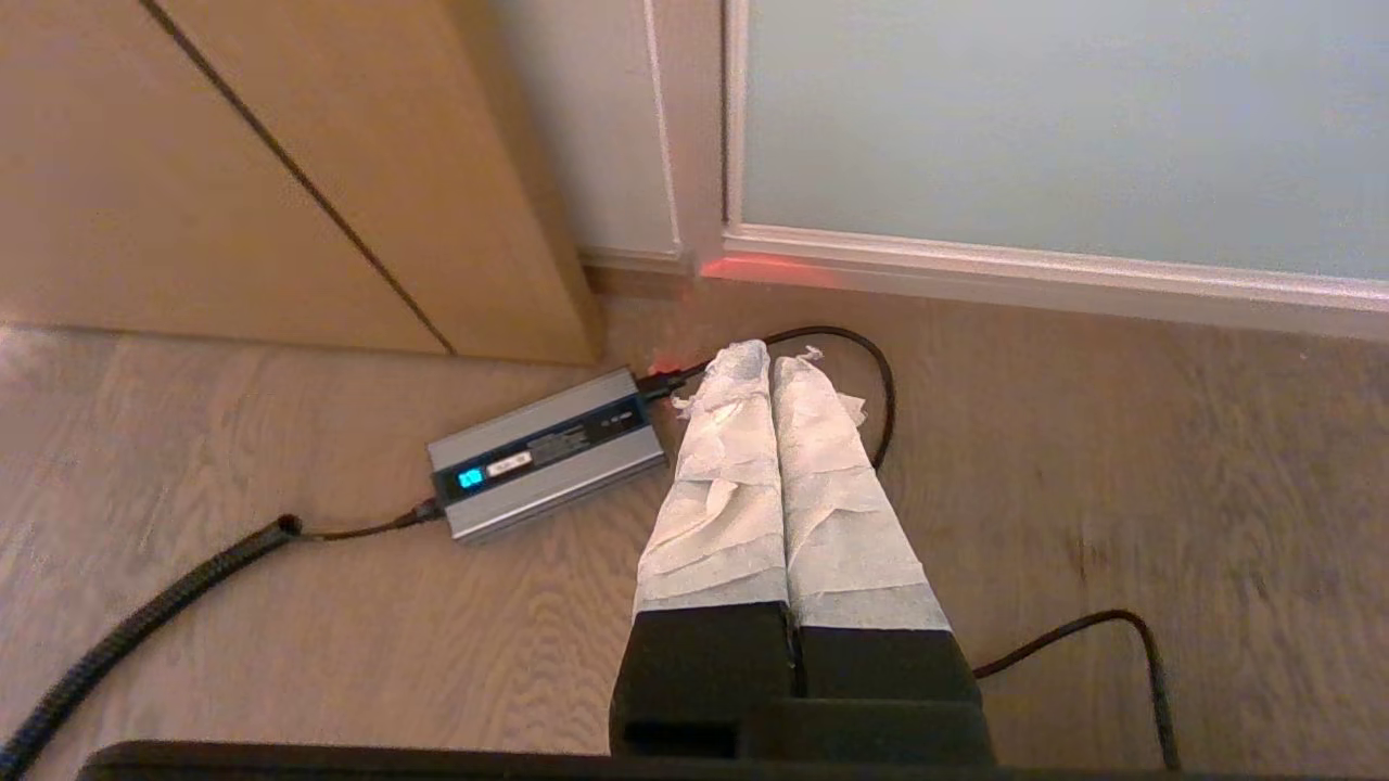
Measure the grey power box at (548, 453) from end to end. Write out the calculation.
True size: about 22.0 cm
Edges: (437, 497), (647, 414)
Apparent size = sqrt((647 - 437)^2 + (497 - 414)^2) = 226 px
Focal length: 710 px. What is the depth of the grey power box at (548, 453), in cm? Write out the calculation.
Distance from the camera = focal length * true size / apparent size = 710 * 22.0 / 226 = 69.1 cm
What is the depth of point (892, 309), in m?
0.807
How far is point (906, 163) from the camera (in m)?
0.636
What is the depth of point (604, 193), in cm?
68.1
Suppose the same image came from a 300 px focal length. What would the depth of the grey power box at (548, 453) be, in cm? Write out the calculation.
Distance from the camera = focal length * true size / apparent size = 300 * 22.0 / 226 = 29.2 cm
